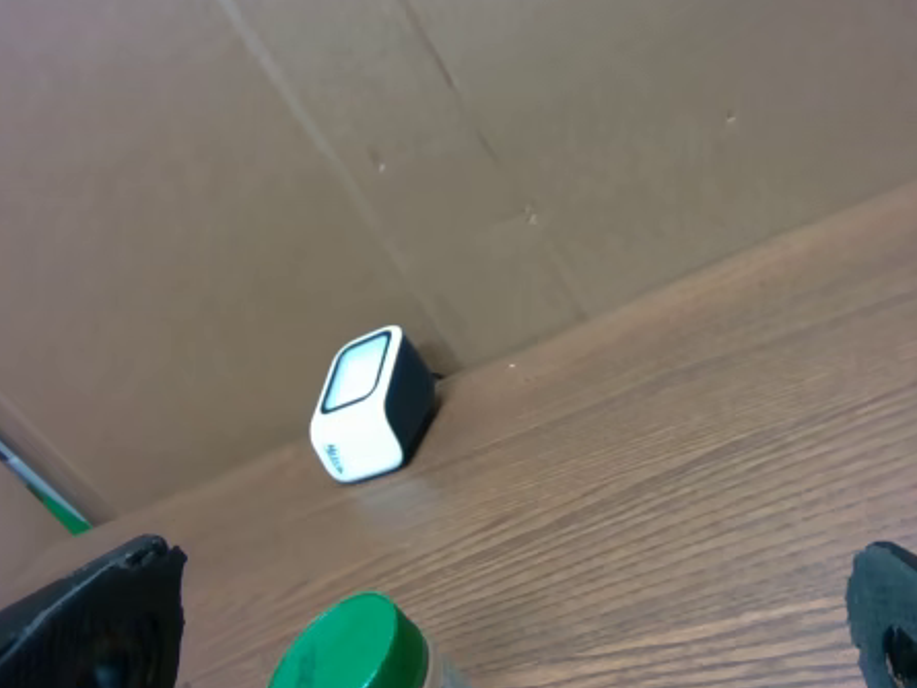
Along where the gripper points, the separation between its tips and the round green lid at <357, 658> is 11.8 centimetres.
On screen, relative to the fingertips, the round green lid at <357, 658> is lower.
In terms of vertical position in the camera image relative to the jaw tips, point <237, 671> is further down.
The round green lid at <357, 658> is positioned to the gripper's left.
